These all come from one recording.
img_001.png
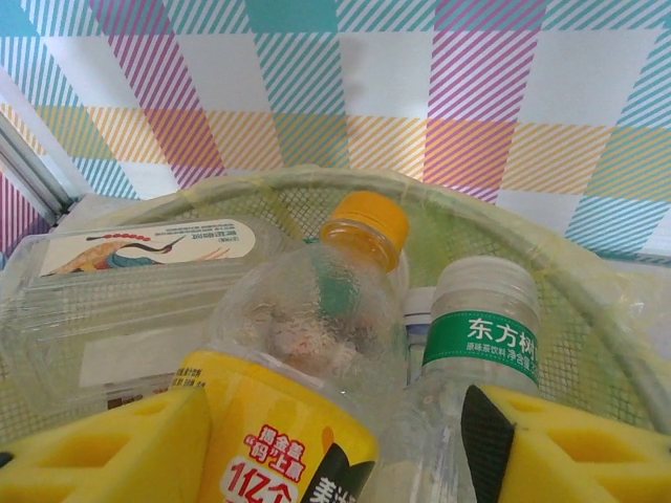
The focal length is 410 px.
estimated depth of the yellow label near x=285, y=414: 0.096 m.
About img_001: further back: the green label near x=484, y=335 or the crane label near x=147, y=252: The crane label.
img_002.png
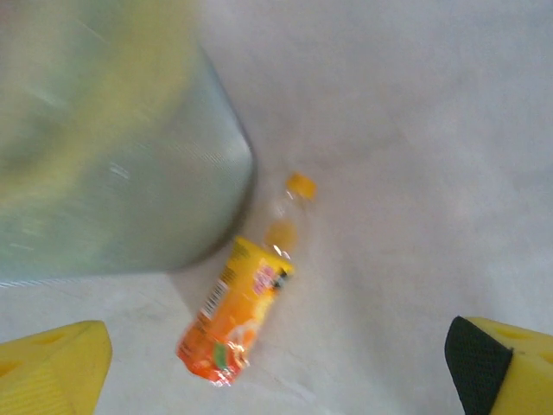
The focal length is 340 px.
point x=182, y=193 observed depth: 0.224 m.
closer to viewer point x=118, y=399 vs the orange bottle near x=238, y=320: The orange bottle near x=238, y=320.
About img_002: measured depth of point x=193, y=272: 0.376 m.
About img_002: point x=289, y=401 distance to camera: 0.328 m.
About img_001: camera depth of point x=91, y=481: 0.056 m.
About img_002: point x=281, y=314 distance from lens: 0.348 m.
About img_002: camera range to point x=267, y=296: 0.310 m.
